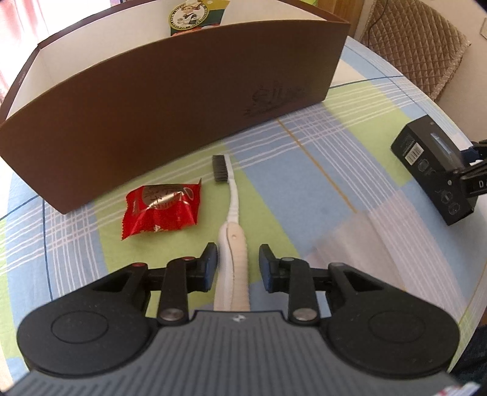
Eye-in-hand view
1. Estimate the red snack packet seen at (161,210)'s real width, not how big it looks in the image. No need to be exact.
About 36 millimetres
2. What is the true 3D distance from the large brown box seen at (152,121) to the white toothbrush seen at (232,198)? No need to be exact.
About 91 millimetres
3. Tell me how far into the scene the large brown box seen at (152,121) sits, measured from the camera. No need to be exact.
About 161 millimetres
